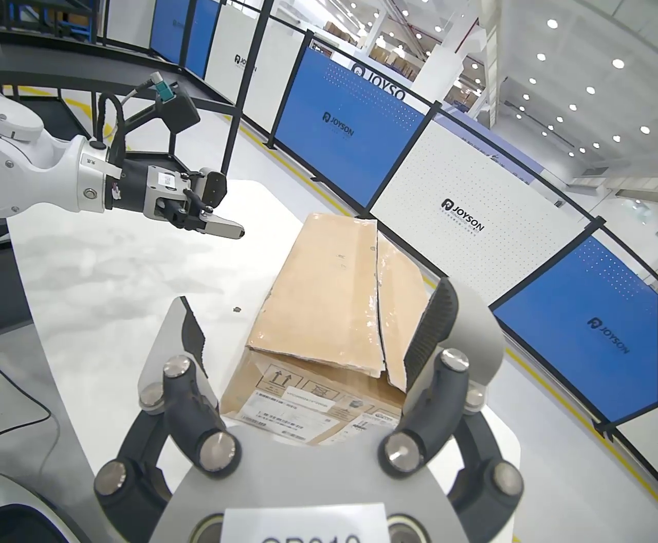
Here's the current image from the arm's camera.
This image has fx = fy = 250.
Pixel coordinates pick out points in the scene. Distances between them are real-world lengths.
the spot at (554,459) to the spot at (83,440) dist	2.38 m
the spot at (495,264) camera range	2.17 m
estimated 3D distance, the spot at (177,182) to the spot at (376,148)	2.40 m
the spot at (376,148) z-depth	2.34 m
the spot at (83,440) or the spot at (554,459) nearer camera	the spot at (83,440)
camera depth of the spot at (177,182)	0.32 m
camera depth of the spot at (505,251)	2.09 m
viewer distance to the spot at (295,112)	2.60 m
